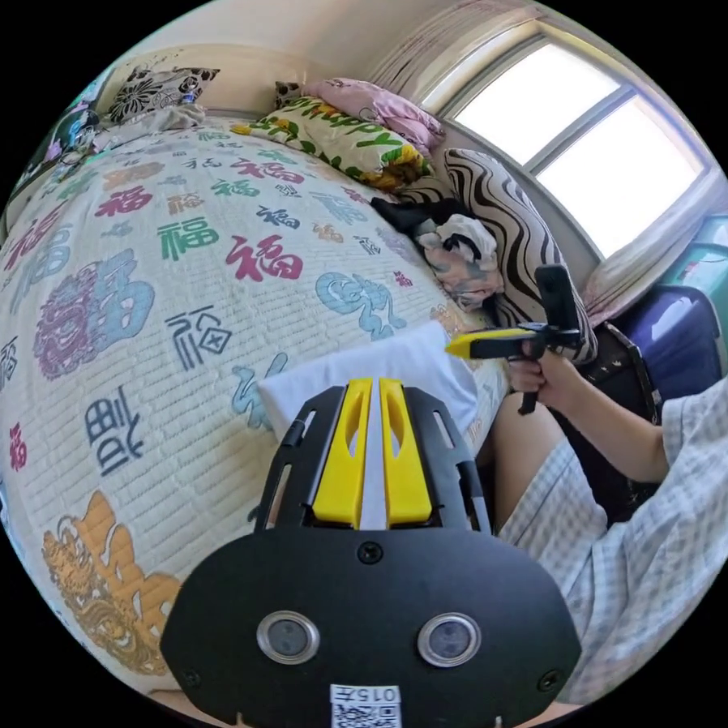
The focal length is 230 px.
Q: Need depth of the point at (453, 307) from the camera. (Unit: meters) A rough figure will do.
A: About 0.65 meters from the camera.
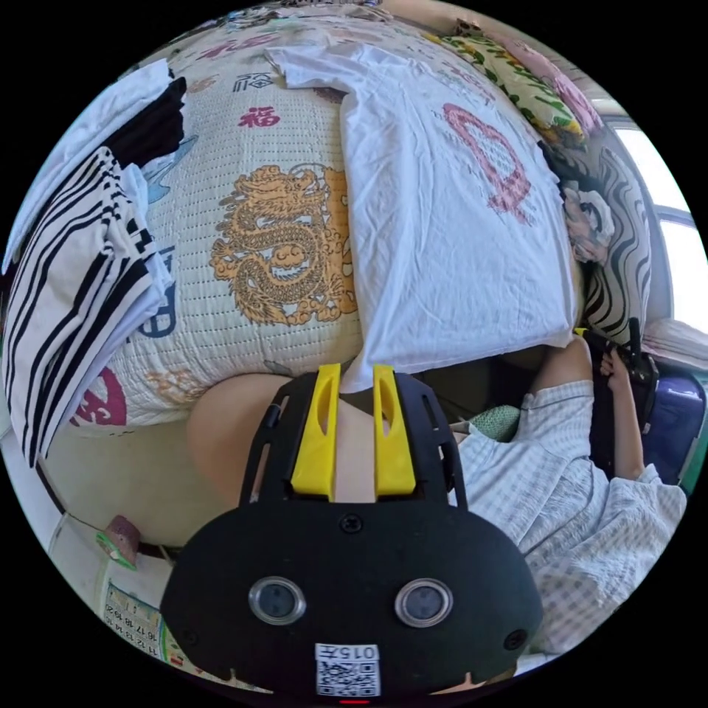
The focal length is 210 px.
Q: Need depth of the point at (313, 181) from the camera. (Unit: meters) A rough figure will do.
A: About 0.18 meters from the camera.
